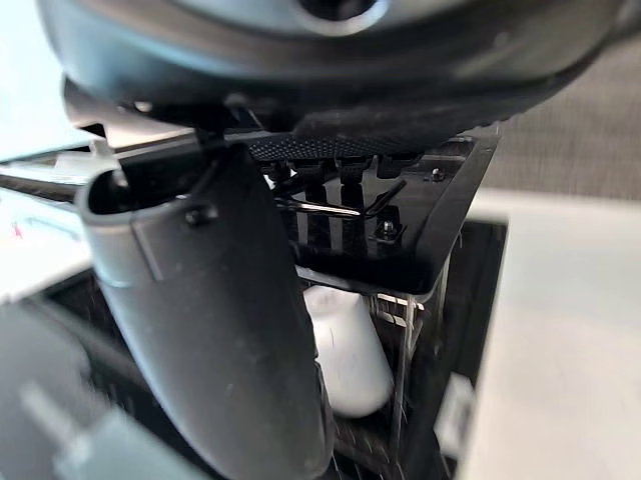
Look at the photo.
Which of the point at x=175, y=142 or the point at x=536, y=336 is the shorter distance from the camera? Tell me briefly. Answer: The point at x=175, y=142 sits closer.
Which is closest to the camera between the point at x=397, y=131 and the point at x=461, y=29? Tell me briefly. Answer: That would be the point at x=461, y=29.
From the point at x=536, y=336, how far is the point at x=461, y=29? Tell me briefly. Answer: It's about 0.282 m.
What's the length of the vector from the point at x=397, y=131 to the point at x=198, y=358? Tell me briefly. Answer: About 0.060 m apart.
